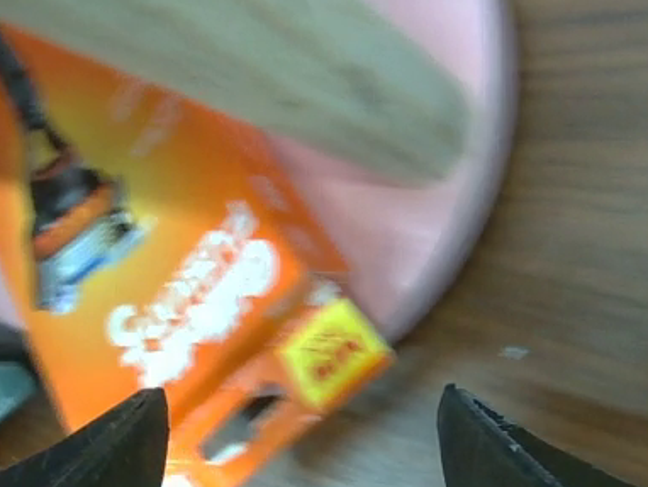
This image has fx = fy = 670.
For the quickest grab of the orange pack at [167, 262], should the gripper parked at the right or left edge of the picture be used?
Answer: left
In a top-bottom mirrored copy of this photo, which side shows the orange pack, right or left?
Answer: left
